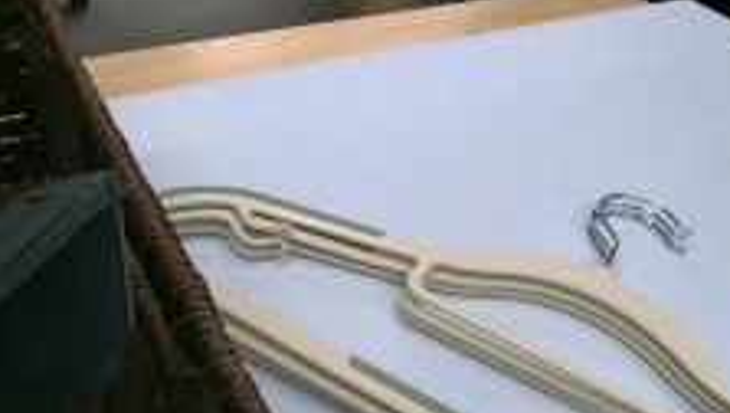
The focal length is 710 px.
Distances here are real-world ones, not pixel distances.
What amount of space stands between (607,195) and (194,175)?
24.3cm

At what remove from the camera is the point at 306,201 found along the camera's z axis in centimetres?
39.2

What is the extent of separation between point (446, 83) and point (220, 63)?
0.17 m

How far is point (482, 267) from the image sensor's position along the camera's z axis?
13.97 inches

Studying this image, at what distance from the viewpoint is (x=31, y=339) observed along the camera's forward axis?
2.79 inches

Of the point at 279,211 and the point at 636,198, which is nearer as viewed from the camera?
the point at 279,211

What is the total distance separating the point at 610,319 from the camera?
13.49 inches

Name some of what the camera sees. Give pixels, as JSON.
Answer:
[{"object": "hanger", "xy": [528, 319]}]

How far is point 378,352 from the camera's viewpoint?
31.7 cm

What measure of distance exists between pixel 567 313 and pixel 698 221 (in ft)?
0.43

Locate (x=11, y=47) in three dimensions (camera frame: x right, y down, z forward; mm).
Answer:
(-169, -76, 337)

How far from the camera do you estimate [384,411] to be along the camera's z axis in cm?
28.8

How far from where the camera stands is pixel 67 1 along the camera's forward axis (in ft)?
6.12

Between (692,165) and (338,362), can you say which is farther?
(692,165)

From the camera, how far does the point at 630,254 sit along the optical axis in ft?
1.28

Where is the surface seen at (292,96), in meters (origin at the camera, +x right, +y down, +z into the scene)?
(-0.049, -0.075, 0.478)

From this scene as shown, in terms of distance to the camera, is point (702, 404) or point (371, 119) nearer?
point (702, 404)

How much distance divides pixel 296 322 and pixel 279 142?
0.14 m
